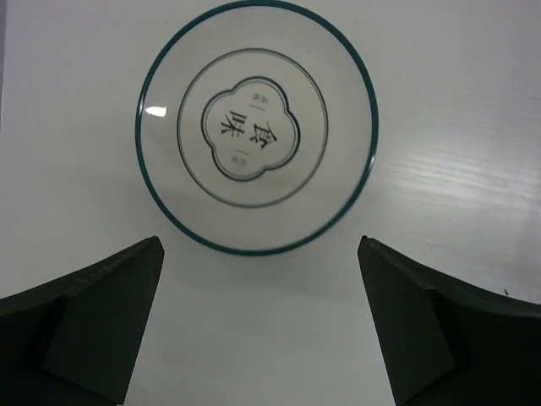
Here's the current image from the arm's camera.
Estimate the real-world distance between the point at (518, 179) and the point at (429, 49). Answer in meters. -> 0.105 m
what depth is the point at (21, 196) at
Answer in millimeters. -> 315 mm
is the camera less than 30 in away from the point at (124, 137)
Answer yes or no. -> yes
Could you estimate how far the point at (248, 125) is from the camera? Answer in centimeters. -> 25.5 cm
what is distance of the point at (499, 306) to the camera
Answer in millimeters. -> 69 mm
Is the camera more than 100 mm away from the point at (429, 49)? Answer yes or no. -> yes
